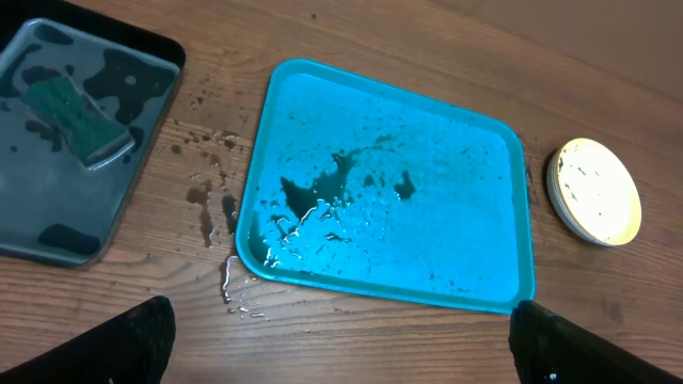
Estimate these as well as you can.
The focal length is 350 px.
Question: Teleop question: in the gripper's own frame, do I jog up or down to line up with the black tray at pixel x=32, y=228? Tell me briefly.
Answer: It's down.

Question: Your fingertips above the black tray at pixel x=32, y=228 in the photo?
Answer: No.

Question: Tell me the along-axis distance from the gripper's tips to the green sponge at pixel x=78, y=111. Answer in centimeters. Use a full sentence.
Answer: Along the gripper's pointing direction, the green sponge at pixel x=78, y=111 lies ahead of the fingertips by 30.0 cm.

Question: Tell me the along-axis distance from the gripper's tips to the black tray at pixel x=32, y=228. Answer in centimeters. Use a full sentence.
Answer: Along the gripper's pointing direction, the black tray at pixel x=32, y=228 lies ahead of the fingertips by 20.9 cm.

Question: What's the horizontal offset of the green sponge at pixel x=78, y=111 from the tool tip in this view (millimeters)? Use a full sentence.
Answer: The side-to-side move that centers the gripper on the green sponge at pixel x=78, y=111 is 285 mm left.

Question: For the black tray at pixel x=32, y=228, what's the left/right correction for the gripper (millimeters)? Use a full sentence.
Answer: With respect to the gripper tips, the lateral displacement of the black tray at pixel x=32, y=228 is 298 mm left.

